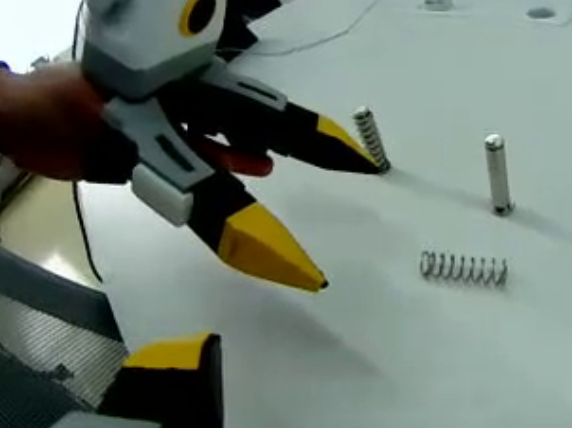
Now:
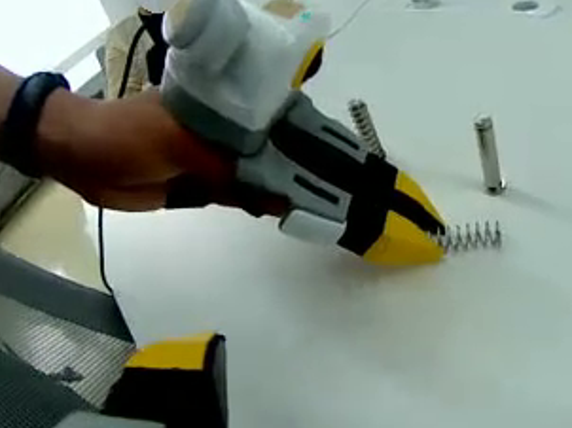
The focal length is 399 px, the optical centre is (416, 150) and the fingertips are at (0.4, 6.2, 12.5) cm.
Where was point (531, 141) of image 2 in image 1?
[542, 159]
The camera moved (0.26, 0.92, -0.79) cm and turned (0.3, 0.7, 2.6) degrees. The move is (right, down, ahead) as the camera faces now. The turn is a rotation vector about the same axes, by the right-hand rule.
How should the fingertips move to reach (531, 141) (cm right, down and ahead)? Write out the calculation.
Same point in image 1: (542, 159)
Lens distortion: too large to triangulate
Depth by eye ≈ 30.7 cm
Right of the camera ≈ 9.1 cm
Down from the camera ≈ -0.7 cm
Offset = (right, down, depth) − fingertips = (9.1, -0.7, 30.7) − (0.4, 6.2, 12.5) = (8.7, -6.9, 18.2) cm
Between the fingers? no
